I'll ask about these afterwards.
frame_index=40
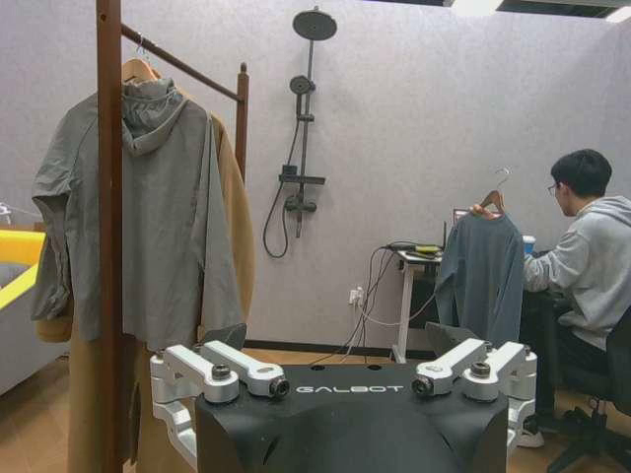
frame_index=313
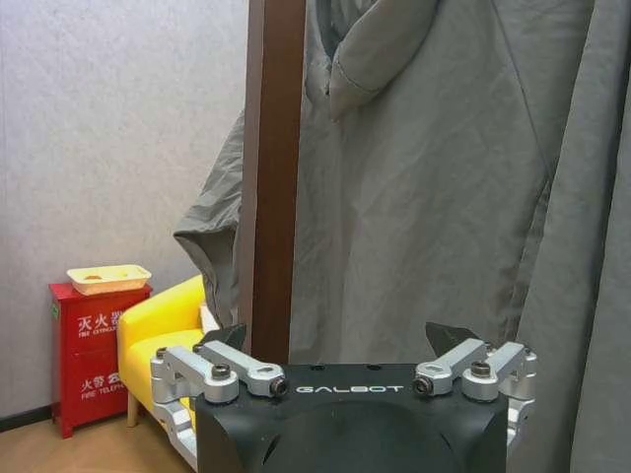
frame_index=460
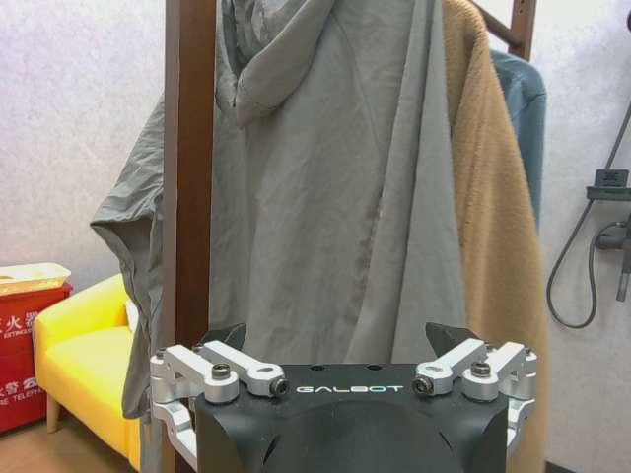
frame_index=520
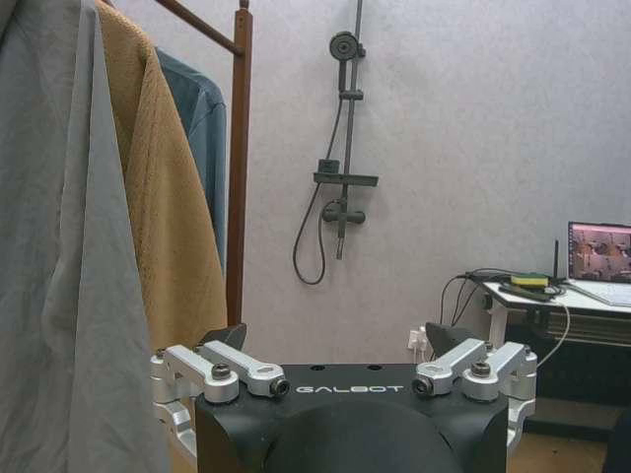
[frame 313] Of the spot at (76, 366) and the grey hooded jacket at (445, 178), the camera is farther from the spot at (76, 366).
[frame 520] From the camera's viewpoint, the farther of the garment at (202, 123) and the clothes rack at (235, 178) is the clothes rack.
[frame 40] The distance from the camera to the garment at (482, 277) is 4.9ft.
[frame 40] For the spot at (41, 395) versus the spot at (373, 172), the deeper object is the spot at (373, 172).
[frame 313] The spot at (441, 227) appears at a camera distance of 0.8ft.
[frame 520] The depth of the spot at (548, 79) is 5.4ft.
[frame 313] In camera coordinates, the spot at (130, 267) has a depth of 5.9ft.
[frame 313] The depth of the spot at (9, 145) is 4.9ft.
